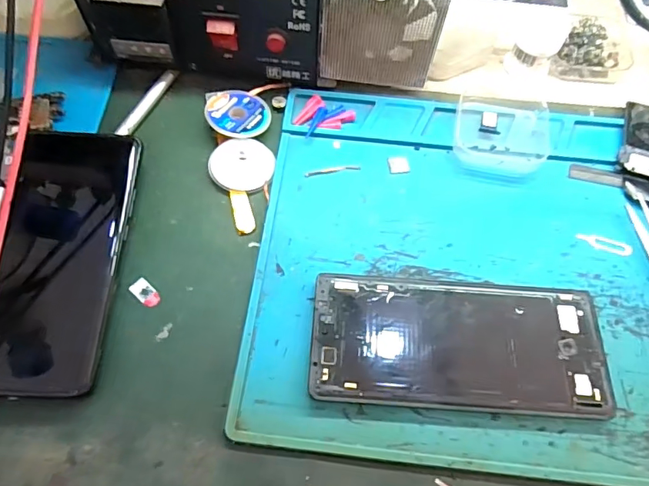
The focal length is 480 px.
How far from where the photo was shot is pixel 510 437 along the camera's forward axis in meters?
0.26

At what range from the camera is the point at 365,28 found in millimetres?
316

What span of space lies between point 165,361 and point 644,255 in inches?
11.83

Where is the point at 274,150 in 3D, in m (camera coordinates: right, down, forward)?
(-0.035, -0.065, 0.339)

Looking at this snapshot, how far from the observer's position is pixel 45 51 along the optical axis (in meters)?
0.34

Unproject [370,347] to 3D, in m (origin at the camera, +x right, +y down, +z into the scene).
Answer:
(0.026, 0.058, 0.267)

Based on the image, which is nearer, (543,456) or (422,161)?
(543,456)

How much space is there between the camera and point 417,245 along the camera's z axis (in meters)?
0.31

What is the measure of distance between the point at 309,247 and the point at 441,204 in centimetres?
9.4

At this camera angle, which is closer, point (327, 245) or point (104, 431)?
point (104, 431)

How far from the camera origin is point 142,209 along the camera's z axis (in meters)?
0.31

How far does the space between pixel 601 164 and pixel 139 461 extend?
344 mm

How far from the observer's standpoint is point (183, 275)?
296 mm

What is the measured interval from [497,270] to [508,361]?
0.06 m

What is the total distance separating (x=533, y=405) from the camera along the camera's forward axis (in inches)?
10.19

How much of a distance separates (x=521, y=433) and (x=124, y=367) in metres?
0.22

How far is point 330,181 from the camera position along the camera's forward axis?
327 millimetres

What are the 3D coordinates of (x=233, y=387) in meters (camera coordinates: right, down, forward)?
(-0.050, 0.080, 0.264)

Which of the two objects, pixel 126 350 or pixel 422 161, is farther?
pixel 422 161

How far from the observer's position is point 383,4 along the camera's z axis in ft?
1.00

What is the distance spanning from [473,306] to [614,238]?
113 millimetres
